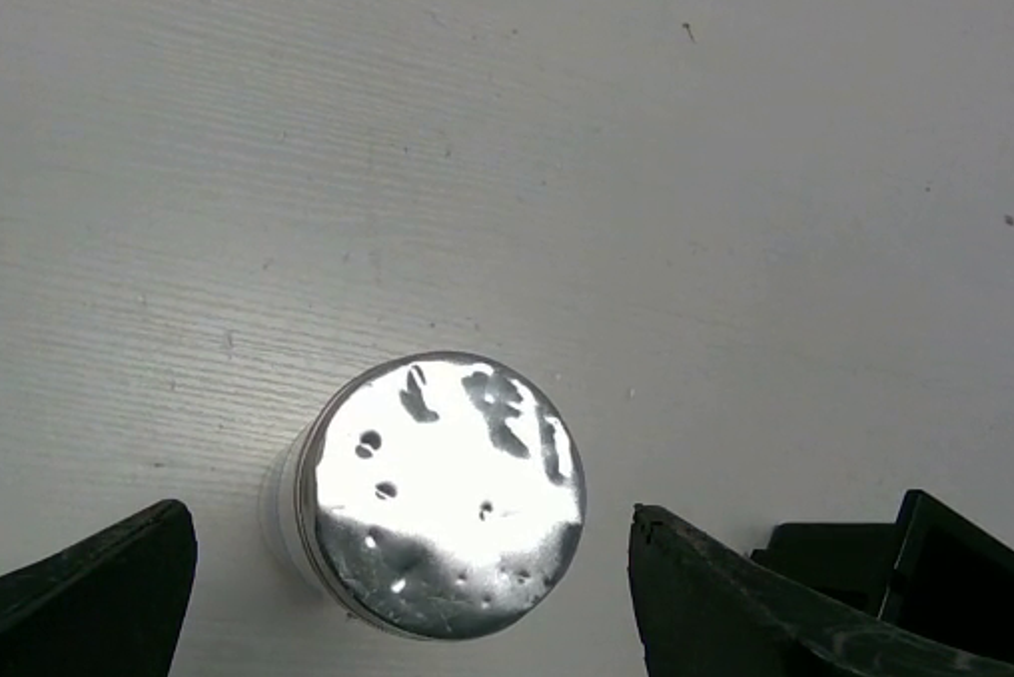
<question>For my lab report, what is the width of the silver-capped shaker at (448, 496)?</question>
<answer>about 5.7 centimeters</answer>
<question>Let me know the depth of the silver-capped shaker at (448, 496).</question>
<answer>about 15.0 centimeters</answer>
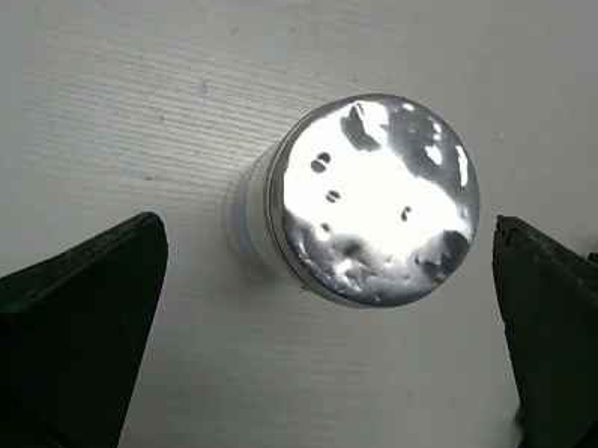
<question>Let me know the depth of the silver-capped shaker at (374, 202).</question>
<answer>about 15.2 centimeters</answer>
